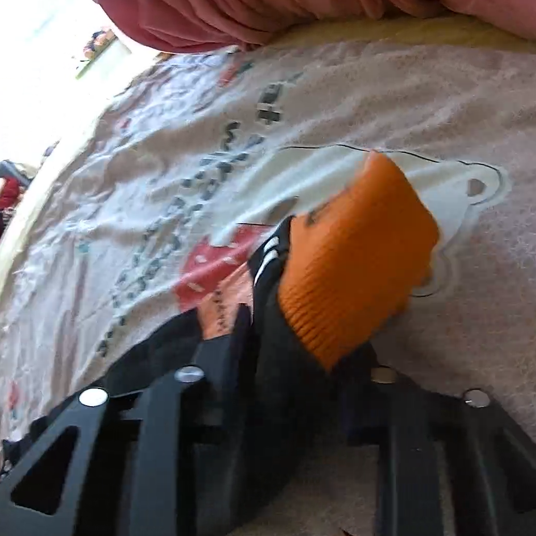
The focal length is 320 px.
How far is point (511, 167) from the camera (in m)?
0.11
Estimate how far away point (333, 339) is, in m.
0.08
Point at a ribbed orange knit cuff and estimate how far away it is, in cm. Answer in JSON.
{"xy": [358, 254], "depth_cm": 8.2}
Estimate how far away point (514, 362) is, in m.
0.08
